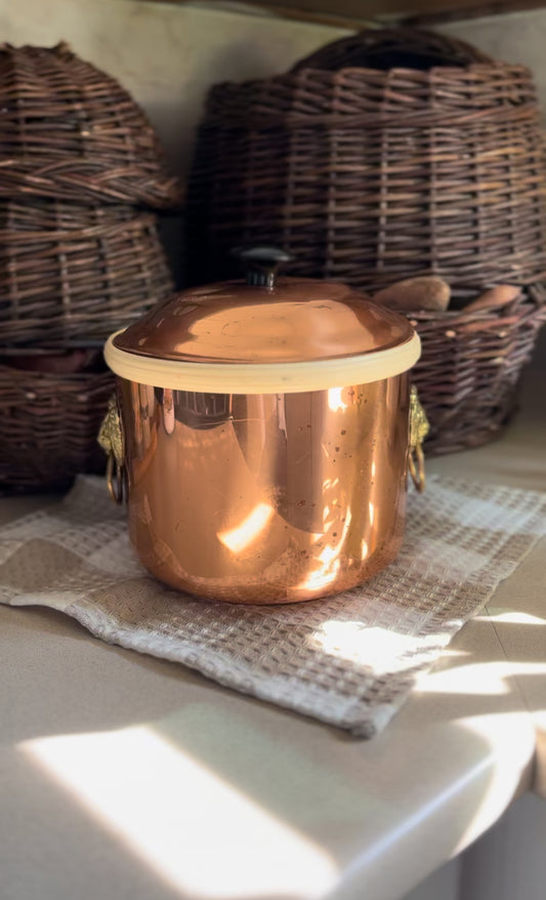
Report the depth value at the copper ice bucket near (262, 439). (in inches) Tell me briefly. In camera coordinates, the copper ice bucket near (262, 439) has a depth of 30.2 inches.
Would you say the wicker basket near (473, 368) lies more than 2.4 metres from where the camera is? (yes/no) no
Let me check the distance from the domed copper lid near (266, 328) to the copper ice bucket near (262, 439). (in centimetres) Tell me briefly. Straight-line distance, the domed copper lid near (266, 328) to the copper ice bucket near (262, 439): 6.6 centimetres.
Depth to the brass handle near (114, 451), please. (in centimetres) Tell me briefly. The brass handle near (114, 451) appears at a camera distance of 86.5 centimetres.
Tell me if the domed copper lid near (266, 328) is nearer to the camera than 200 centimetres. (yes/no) yes
